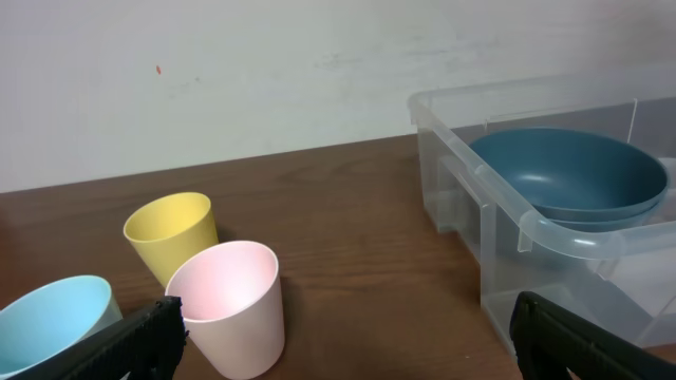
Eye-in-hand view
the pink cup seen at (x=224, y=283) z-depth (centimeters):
27.6
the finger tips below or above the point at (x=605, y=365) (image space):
above
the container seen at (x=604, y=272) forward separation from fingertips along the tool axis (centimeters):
7.6
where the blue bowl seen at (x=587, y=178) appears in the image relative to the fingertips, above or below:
above
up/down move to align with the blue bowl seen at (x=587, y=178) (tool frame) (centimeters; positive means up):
-7.4
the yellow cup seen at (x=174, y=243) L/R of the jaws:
left
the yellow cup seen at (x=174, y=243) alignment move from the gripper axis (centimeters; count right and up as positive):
-14.1, -9.7
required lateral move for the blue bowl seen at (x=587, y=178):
right
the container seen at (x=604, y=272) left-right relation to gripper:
right
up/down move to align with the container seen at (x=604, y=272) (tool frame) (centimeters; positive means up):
-5.0
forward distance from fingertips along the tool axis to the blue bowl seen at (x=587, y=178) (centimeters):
25.6
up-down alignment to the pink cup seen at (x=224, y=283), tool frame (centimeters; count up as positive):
-11.7
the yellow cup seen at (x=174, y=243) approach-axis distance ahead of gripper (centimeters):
17.1
